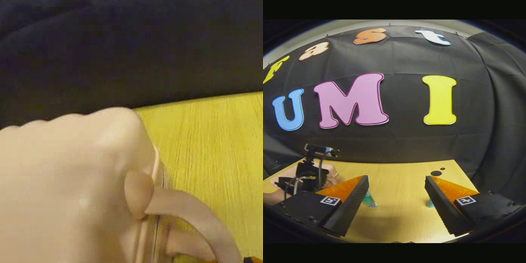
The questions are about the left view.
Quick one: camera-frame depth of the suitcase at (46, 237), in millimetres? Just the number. 123
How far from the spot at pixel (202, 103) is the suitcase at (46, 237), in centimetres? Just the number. 36.8
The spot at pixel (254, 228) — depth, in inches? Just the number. 8.2
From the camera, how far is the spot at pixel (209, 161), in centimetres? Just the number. 31.1
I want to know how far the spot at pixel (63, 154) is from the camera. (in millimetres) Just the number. 179
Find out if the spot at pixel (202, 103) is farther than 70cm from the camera no
